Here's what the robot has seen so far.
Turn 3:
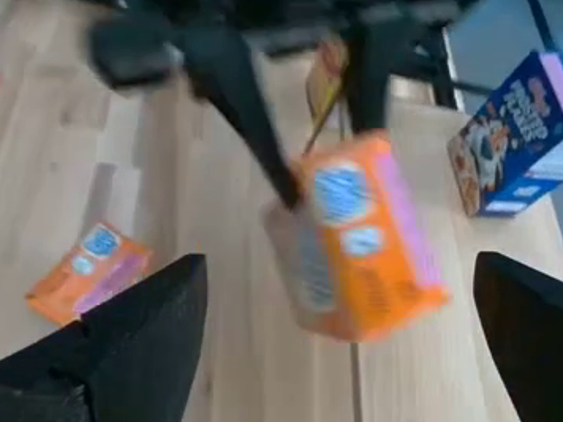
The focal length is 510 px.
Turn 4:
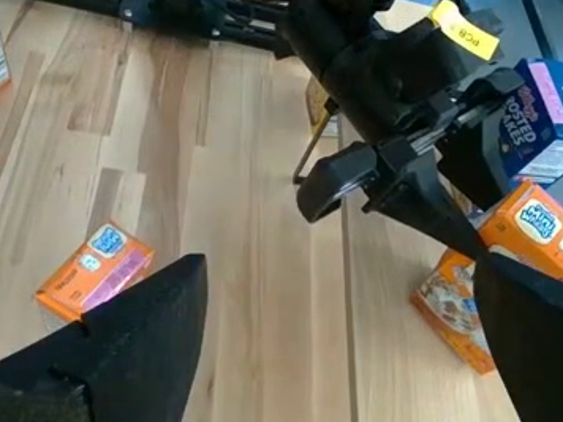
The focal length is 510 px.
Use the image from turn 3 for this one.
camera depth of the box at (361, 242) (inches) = 7.5
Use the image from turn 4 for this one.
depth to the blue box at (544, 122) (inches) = 13.2
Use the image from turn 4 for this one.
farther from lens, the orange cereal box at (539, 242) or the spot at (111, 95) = spot at (111, 95)
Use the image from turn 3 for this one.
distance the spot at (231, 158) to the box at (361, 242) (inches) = 15.0
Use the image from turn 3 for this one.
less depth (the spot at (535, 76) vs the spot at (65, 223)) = spot at (535, 76)
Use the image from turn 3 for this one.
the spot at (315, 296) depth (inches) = 8.6
